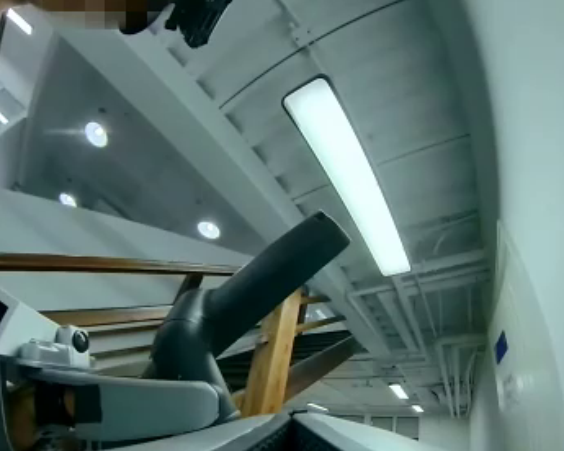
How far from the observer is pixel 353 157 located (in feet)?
3.623

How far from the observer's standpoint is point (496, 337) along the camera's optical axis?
1.172m

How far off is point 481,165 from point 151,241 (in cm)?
288.8

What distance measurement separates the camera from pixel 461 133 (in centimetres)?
119.5

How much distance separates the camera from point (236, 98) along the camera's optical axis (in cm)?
138.4

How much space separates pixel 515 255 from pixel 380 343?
85.74 inches

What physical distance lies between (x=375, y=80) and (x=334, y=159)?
499 millimetres

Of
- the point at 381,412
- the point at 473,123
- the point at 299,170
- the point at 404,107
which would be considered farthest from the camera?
the point at 381,412

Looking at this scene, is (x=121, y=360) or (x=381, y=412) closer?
(x=121, y=360)

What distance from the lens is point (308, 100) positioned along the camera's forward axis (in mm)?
980

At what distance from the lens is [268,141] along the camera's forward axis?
153.1cm

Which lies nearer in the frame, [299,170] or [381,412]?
[299,170]

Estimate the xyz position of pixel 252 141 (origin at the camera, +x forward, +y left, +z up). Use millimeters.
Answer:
(1548, 182, 528)

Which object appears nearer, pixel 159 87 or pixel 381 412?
pixel 159 87

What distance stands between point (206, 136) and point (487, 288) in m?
2.201

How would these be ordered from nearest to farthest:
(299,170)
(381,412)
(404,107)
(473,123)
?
(473,123) < (404,107) < (299,170) < (381,412)

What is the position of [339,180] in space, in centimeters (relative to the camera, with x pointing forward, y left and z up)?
(119.7, -27.5, 22.4)

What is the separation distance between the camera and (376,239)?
138.2cm

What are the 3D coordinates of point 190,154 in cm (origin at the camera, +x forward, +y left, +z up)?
(138.3, 51.5, 41.6)

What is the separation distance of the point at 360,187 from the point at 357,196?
0.197 ft

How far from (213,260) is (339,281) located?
1.739 m

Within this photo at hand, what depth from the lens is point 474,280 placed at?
4.932 feet

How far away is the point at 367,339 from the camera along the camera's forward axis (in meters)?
2.525
